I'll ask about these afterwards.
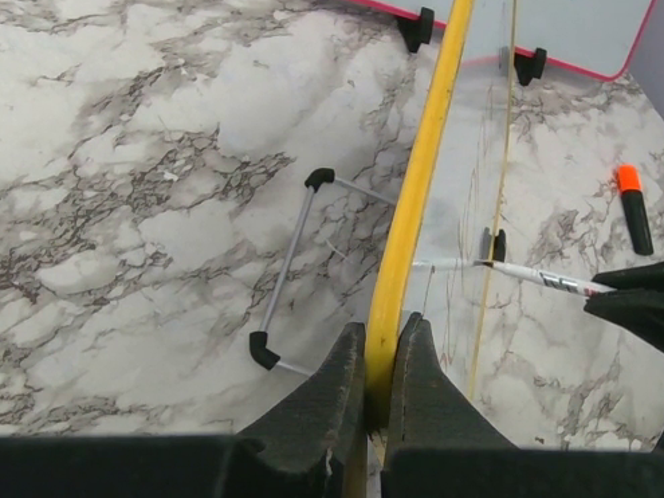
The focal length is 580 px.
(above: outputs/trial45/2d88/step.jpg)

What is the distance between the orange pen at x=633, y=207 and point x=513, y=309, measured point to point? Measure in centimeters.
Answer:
About 23.9 cm, straight-line.
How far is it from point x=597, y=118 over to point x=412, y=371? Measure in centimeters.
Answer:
Close to 65.3 cm.
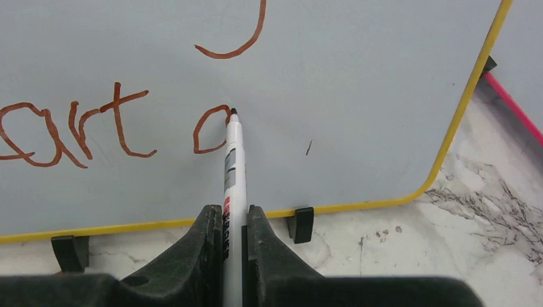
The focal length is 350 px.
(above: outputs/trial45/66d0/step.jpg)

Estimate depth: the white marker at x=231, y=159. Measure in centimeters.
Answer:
Maybe 16.2 cm.
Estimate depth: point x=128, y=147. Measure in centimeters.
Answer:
19.5 cm, roughly.
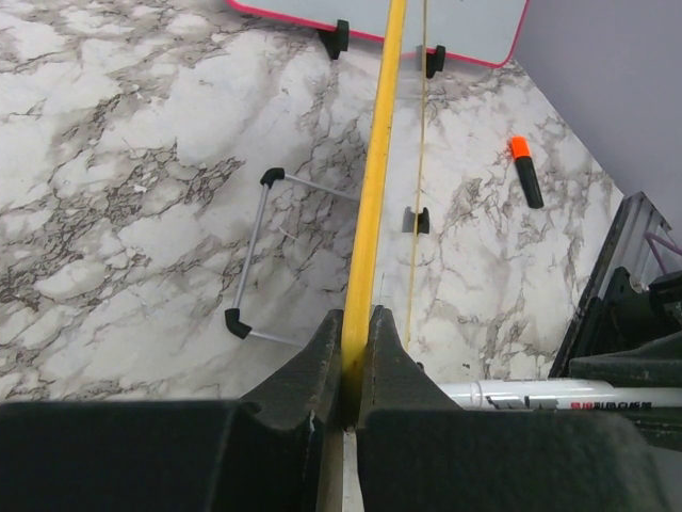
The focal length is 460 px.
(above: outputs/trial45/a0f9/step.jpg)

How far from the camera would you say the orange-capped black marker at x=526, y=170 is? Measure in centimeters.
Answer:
It's about 61.0 cm away.
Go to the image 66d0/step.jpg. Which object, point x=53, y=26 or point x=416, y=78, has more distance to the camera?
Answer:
Point x=416, y=78 is deeper.
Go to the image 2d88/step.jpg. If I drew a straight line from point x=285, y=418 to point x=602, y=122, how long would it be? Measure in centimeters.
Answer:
About 68.2 cm, straight-line.
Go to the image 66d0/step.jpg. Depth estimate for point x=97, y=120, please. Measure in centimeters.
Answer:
18.3 cm.
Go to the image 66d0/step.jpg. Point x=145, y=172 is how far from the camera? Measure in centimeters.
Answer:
I'd estimate 20.6 cm.
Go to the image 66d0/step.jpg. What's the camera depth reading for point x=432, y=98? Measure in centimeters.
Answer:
Its depth is about 22.3 cm.
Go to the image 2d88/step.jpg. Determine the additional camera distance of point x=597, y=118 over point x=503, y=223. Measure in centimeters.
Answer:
Depth difference is 14.6 cm.
